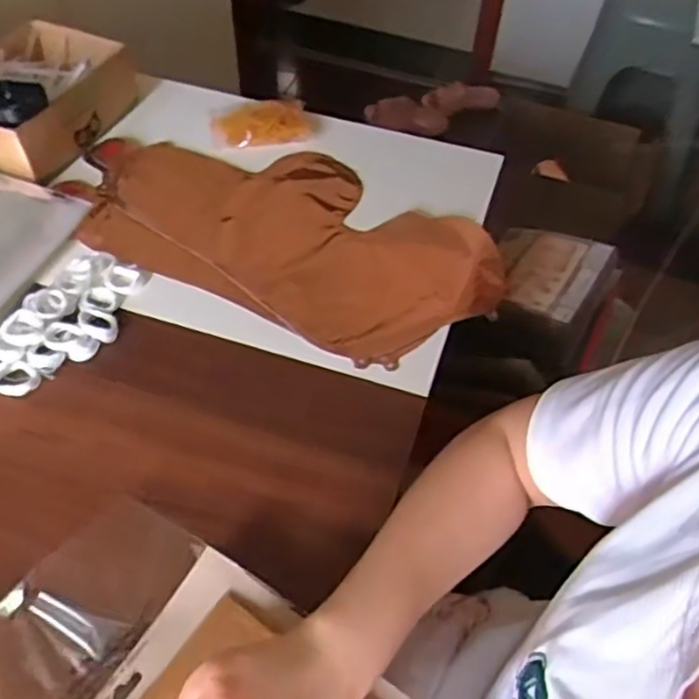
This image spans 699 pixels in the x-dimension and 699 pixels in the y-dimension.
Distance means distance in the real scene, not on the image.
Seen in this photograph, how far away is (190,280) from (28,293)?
0.464ft

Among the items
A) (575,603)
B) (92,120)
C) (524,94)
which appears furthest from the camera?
(524,94)

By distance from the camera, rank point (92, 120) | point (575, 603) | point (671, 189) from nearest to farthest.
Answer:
point (575, 603) < point (92, 120) < point (671, 189)

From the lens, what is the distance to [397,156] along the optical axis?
0.799 meters

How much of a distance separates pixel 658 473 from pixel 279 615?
240 millimetres

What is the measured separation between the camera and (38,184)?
26.56 inches

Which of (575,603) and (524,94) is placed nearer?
(575,603)

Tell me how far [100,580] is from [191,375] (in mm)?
176

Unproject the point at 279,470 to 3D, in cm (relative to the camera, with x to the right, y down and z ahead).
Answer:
(-5.3, 9.3, 52.0)

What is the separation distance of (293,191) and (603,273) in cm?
49.3

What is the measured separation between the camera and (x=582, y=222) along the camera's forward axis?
1672 millimetres

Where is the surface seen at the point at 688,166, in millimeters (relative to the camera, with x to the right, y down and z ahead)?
(838, -451, 1672)

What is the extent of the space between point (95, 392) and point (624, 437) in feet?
1.306

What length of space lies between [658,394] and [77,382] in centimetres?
43.3

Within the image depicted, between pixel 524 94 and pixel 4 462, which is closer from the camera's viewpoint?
pixel 4 462

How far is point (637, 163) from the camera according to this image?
1.655 m

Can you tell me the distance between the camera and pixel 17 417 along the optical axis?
20.87 inches

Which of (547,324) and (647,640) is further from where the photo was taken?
(547,324)

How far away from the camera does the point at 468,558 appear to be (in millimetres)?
423

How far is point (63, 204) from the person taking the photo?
0.661m

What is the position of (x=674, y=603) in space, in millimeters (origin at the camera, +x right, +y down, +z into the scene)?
(135, 105, 281)

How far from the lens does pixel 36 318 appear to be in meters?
0.572

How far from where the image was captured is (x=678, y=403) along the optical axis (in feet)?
1.072
